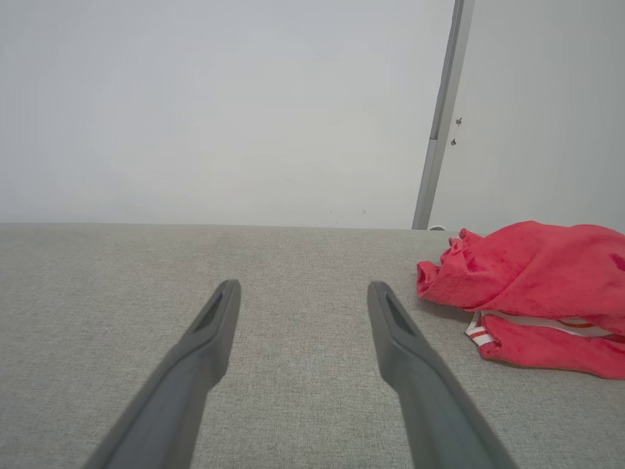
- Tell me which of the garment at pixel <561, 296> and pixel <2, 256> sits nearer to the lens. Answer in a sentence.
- That's the garment at pixel <561, 296>.
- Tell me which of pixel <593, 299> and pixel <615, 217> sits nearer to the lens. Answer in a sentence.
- That's pixel <593, 299>.
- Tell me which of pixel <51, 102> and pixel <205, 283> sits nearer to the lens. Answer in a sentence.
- That's pixel <205, 283>.
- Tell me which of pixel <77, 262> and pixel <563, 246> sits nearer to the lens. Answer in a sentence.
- That's pixel <563, 246>.
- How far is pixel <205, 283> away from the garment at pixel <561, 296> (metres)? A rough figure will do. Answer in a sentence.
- It comes to 0.29 metres.
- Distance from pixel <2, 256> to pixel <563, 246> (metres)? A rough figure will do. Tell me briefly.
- Looks like 0.57 metres.
